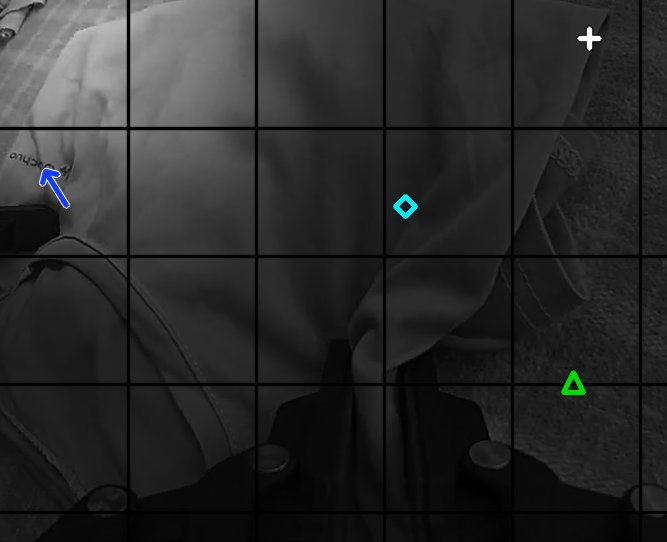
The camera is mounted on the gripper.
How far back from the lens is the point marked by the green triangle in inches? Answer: approx. 4.7 in
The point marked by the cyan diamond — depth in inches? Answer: approx. 4.9 in
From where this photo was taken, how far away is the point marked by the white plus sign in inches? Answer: approx. 4.4 in
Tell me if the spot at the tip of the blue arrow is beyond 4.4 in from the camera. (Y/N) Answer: Y
